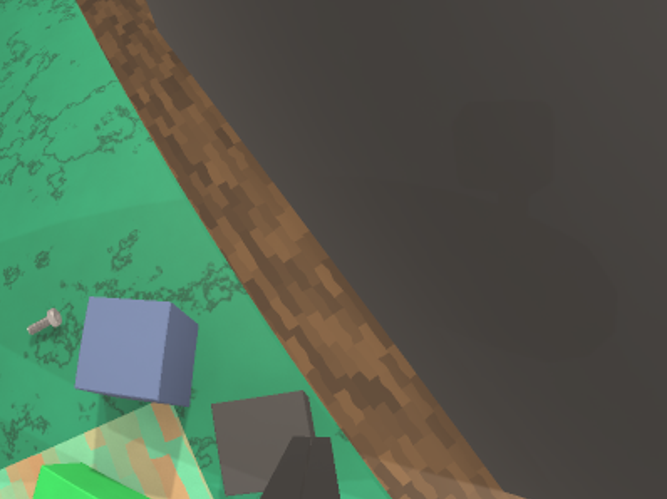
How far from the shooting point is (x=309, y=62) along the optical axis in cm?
48.2

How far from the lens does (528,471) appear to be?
1.887 feet

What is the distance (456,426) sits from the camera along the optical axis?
0.812 metres

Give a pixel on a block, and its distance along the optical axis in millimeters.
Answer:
[257,437], 179 millimeters

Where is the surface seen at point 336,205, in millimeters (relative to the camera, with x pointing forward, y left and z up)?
(708, -4, 70)

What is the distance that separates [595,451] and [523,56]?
0.379 m

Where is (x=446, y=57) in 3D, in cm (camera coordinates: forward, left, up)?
(28.4, -7.6, 13.3)

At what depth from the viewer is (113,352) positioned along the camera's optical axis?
19.0 cm

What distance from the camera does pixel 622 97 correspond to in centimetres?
18.0

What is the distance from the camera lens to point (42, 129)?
1.001 feet

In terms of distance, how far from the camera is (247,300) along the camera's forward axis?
24.8 centimetres

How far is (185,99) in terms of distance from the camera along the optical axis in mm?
1156

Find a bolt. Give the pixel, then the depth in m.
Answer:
(44, 324), 0.235 m
